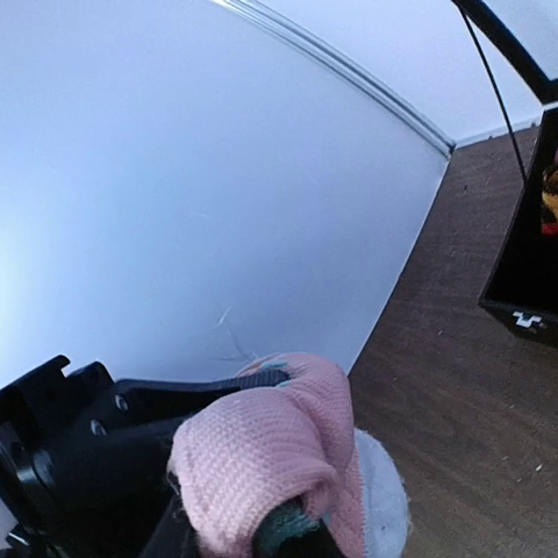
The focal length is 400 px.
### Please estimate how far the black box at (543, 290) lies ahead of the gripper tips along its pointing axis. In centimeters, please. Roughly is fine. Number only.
21

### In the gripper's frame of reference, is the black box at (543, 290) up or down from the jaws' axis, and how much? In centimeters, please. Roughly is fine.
down by 5

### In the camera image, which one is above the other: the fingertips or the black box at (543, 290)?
the black box at (543, 290)

